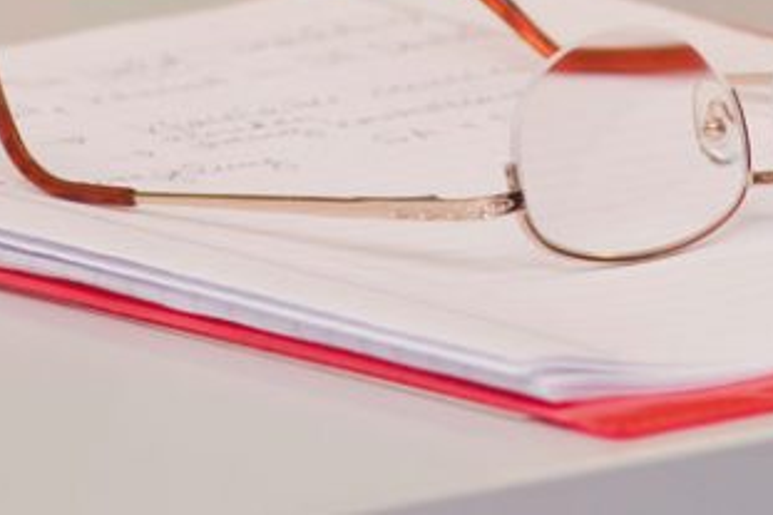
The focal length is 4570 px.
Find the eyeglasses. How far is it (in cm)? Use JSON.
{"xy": [667, 118], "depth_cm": 71.5}
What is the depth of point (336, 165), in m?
0.732
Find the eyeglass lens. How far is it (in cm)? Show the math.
Pixel: (630, 148)
Edges: (520, 185), (741, 110)
Size in the image = sqrt((741 - 520)^2 + (185 - 110)^2) = 233 px
Actual size ≈ 3.6 cm
Depth = focal length * actual size / size in the image = 4570 * 3.6 / 233 = 70.6 cm
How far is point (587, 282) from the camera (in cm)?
68.1
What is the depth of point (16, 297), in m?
0.689
